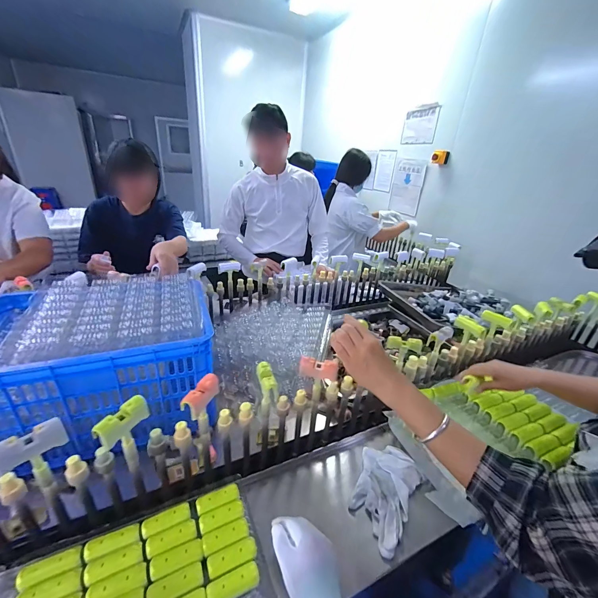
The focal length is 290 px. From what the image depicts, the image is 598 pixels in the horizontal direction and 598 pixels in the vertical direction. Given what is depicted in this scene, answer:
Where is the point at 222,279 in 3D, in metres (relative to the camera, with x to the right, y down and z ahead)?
(-0.286, -0.074, 1.098)

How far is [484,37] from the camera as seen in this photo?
1.701 metres

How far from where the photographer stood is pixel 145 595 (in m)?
0.427

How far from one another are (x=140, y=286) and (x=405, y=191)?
2219 mm

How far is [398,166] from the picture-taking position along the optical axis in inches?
94.11

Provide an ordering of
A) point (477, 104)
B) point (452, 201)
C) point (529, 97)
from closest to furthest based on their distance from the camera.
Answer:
point (529, 97)
point (477, 104)
point (452, 201)

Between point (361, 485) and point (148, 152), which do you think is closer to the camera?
point (361, 485)

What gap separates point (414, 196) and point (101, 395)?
2.345 metres

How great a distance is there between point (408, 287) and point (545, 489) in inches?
44.57

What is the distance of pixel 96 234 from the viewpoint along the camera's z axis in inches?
52.66

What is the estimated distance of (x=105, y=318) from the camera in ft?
2.129

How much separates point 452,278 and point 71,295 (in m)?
2.271

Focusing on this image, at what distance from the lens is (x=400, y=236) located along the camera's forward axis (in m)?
1.982

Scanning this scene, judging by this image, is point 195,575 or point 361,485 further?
point 361,485

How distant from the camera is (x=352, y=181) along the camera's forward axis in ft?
6.187

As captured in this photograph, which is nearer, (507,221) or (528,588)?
(528,588)

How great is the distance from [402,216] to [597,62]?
43.41 inches

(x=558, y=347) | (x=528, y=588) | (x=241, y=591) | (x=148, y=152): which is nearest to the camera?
(x=241, y=591)

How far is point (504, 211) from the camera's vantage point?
6.310 ft

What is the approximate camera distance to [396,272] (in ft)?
4.765

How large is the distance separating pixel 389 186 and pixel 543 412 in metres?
2.200

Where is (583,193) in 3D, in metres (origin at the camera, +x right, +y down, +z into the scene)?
(1.478, -0.545, 1.521)

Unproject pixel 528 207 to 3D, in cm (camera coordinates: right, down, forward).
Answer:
(140.6, -55.8, 179.3)
